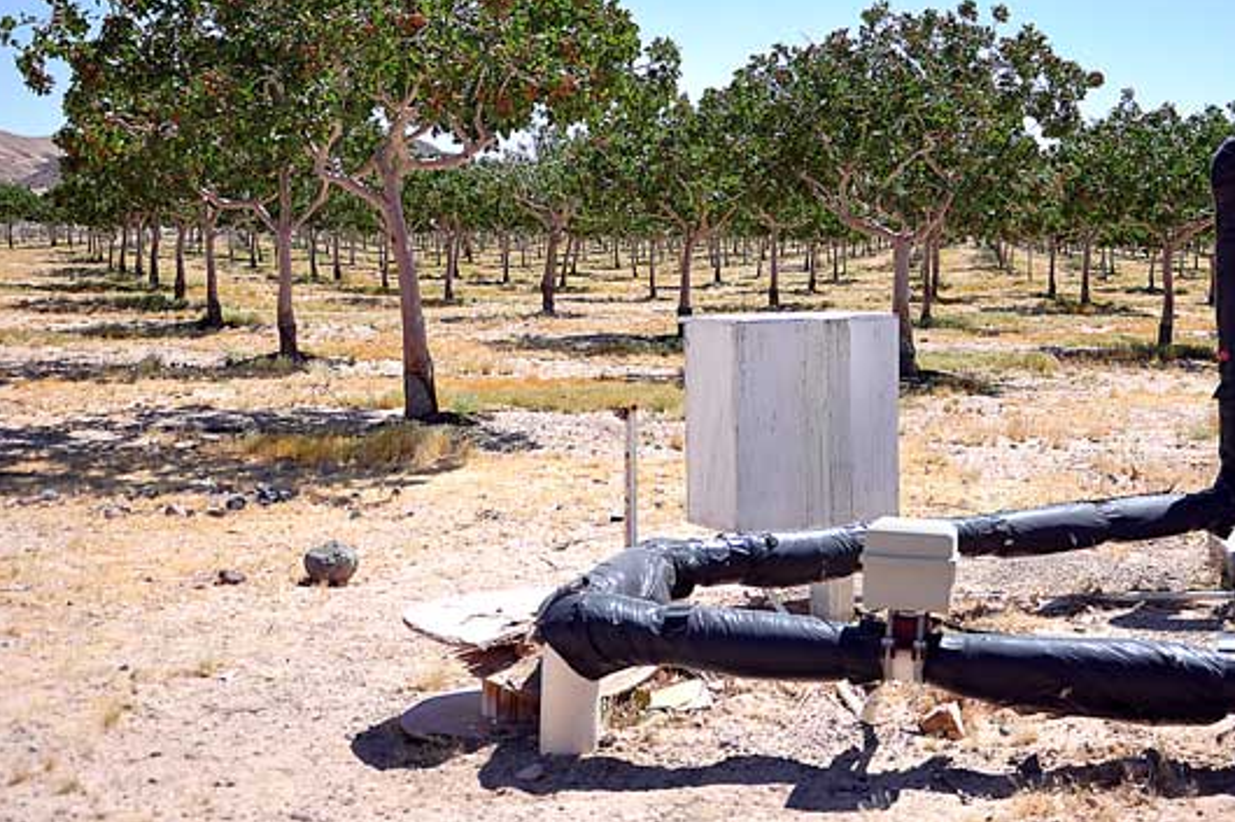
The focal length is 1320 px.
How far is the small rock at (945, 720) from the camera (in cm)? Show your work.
Endpoints: (918, 722), (965, 722)
True size: about 26.5 cm
Size in the image = 965 - 918 = 47 px
Distance from the camera = focal length * true size / size in the image = 1320 * 26.5 / 47 = 744.3 cm
